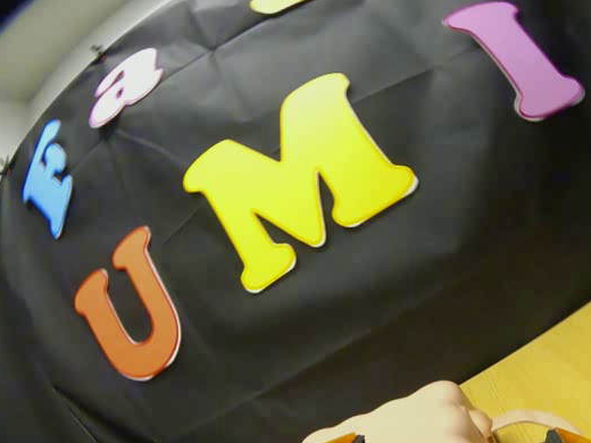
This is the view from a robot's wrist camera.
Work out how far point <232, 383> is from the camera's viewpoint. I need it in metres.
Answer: 0.599
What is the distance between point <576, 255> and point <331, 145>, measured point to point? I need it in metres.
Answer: 0.444
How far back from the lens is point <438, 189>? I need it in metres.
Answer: 0.508
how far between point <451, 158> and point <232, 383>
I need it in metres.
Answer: 0.572
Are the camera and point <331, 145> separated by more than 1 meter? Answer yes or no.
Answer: No.
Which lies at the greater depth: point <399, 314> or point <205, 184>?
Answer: point <205, 184>
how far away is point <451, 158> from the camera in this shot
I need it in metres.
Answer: 0.506
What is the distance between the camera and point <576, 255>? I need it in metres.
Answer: 0.427
